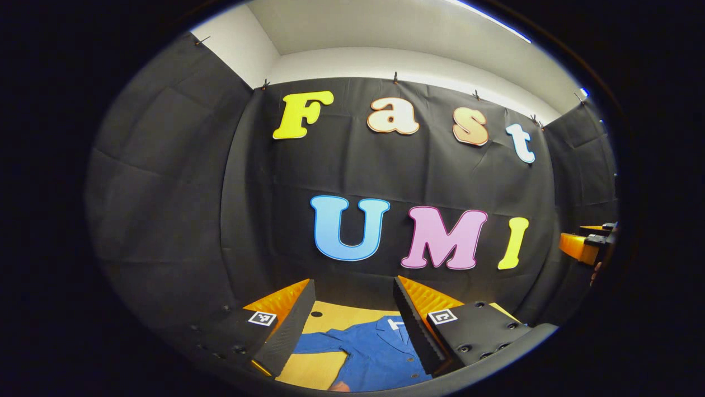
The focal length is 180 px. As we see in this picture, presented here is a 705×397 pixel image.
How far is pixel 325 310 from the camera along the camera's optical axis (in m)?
0.714

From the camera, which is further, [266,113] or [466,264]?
[266,113]

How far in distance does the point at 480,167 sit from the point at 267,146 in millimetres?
1059

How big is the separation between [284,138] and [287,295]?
888 mm

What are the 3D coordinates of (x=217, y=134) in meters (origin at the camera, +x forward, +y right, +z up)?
(0.698, -0.718, 0.396)

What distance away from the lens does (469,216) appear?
0.633 meters

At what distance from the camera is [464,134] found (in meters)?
0.669

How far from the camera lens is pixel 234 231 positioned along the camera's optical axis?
73.7 cm

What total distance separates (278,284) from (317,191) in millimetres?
630

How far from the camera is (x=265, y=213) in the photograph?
832 mm

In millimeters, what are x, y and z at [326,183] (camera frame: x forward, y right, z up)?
(781, -115, 73)

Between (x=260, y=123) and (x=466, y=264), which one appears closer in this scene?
(x=466, y=264)

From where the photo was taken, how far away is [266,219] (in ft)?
2.731

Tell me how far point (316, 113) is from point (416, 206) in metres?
0.697

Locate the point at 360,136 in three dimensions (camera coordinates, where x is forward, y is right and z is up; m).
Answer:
(0.762, 0.037, 0.318)

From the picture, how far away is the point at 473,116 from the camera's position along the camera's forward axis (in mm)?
660

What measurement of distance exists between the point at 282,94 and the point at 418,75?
2.694 ft

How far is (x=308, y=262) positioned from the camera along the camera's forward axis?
0.795 metres

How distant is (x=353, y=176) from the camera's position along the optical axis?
760mm

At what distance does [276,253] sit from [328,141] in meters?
0.682
